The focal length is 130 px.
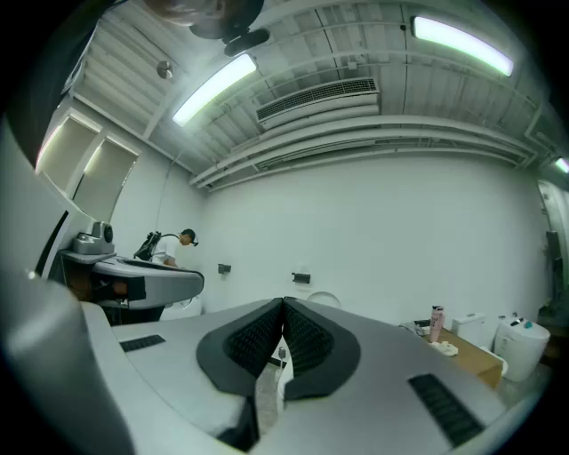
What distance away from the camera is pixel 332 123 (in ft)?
3.734

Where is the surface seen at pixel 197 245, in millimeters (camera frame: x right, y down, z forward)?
(-1691, 327, 2369)

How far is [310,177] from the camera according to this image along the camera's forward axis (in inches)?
66.38

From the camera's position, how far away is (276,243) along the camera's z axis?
1598 mm

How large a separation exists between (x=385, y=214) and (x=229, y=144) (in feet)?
7.827

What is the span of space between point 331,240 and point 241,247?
120.0cm

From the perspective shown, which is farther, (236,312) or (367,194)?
(367,194)

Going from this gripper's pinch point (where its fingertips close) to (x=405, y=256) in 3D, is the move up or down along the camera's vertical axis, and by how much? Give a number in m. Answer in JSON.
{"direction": "down", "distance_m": 0.195}

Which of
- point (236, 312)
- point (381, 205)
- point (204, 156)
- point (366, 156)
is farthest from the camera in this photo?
point (204, 156)

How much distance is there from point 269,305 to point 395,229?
145.5cm

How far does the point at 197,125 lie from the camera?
150.4 centimetres

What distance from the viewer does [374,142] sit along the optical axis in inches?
50.70

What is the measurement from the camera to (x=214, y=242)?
2.144 meters

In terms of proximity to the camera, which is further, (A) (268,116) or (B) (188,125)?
(B) (188,125)

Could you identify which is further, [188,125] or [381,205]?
[188,125]

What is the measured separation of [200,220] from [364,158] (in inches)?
122.10

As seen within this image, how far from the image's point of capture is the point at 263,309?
0.088 meters

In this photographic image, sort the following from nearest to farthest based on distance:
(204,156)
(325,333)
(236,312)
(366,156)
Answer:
(325,333) → (236,312) → (366,156) → (204,156)

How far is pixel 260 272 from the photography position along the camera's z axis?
62.02 inches

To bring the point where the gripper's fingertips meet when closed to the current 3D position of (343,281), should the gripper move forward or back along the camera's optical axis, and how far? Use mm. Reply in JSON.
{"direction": "forward", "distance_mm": 1045}

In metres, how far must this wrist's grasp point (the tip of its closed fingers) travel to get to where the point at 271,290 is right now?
1.481

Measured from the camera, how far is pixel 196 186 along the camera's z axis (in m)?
2.472

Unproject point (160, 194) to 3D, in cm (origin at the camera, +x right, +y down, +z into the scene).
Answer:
(-220.2, -62.5, 185.7)

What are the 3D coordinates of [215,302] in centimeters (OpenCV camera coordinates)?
(-102.3, 110.4, 174.2)

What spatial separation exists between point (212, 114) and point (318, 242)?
7.073ft

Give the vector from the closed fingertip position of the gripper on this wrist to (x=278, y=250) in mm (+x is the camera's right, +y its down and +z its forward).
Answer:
(-54, 195, 1452)

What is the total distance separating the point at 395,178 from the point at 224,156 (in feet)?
8.462
